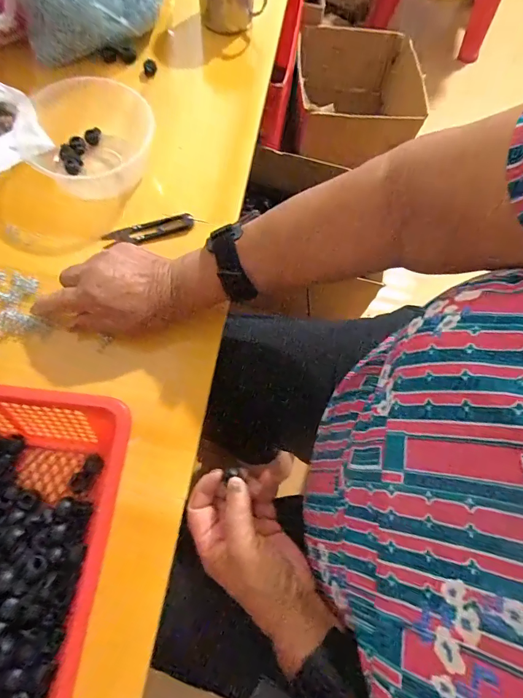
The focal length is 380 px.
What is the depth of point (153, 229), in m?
0.429
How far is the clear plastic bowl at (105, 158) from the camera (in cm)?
44.4
